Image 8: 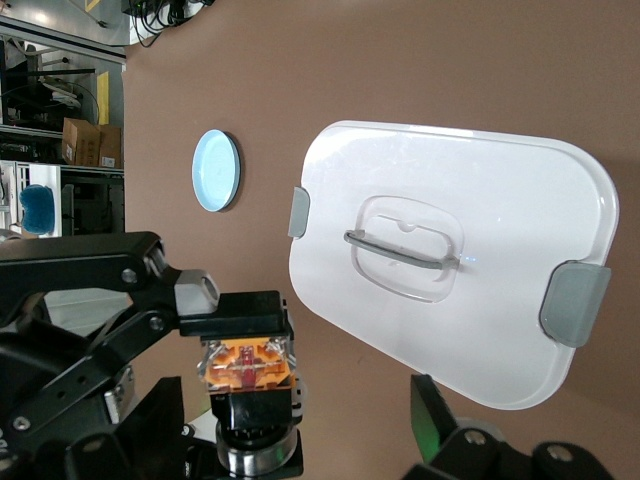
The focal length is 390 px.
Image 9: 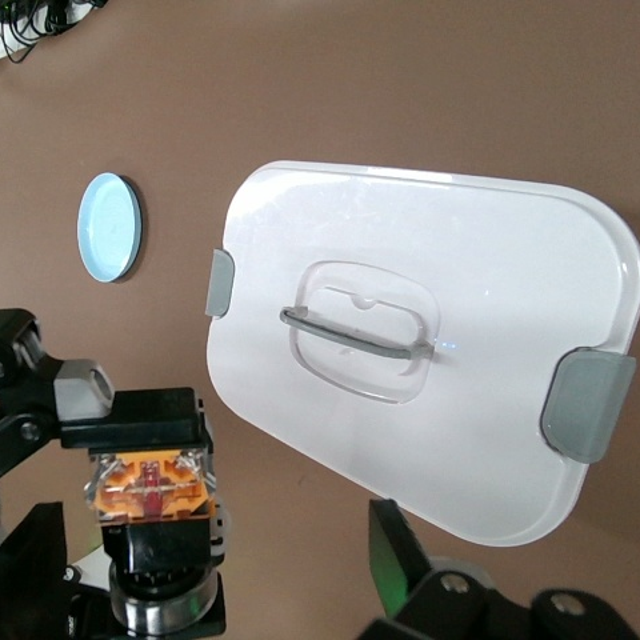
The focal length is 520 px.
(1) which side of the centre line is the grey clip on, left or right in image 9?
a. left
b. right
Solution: b
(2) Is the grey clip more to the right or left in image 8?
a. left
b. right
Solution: b
